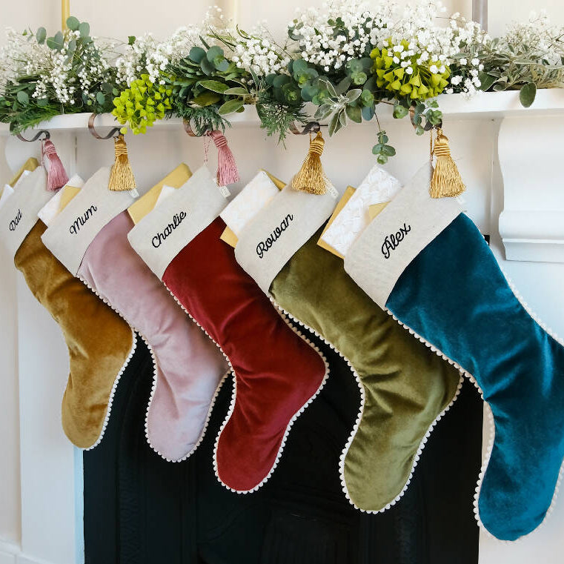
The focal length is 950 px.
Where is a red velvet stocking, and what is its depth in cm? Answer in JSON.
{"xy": [249, 356], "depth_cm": 146.8}
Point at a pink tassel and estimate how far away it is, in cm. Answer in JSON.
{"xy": [224, 159], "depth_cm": 146.1}
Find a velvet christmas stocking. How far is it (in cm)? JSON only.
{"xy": [472, 337], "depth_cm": 128.5}
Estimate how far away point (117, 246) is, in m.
1.583
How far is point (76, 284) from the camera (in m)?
1.648
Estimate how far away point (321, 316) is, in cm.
138.2
